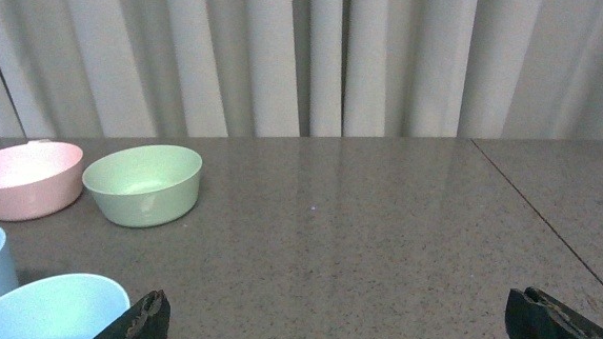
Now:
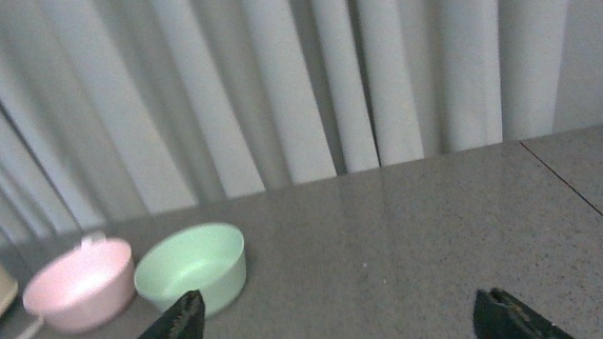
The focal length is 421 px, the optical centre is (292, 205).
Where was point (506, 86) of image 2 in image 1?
[469, 86]
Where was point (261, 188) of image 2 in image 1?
[224, 134]
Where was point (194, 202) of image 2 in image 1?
[153, 134]
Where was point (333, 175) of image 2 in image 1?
[296, 135]
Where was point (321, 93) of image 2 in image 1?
[301, 51]
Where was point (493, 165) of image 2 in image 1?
[444, 152]
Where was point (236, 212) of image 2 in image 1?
[195, 148]
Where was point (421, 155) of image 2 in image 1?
[381, 133]
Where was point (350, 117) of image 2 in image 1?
[324, 81]
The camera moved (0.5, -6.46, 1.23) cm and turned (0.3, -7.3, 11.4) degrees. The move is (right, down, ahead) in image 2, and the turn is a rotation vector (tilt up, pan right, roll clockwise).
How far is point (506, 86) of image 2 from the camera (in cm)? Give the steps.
Match in image 1: (469, 86)
Lens distortion: small
Corrected for the turn = (469, 86) rotated by (-0.3, 7.3, -11.4) degrees = (506, 41)
Shift in y = 41 - 86 = -45 px
Pixels from centre = 41 - 205 = -164 px
Depth = (focal length * move down - pixels from centre * move ahead) / shift = (421 * (-6.46) - (-164) * 1.23) / (-45) = (-2719.66 - (-201.72)) / (-45) = -2517.94 / (-45) = 56.0 cm
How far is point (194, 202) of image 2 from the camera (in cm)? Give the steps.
Match in image 1: (153, 134)
Lens distortion: small
Corrected for the turn = (153, 134) rotated by (-0.3, 7.3, -11.4) degrees = (200, 161)
Shift in y = 161 - 202 = -41 px
Pixels from centre = 161 - 205 = -44 px
Depth = (focal length * move down - pixels from centre * move ahead) / shift = (421 * (-6.46) - (-44) * 1.23) / (-41) = (-2719.66 - (-54.12)) / (-41) = -2665.54 / (-41) = 65.0 cm
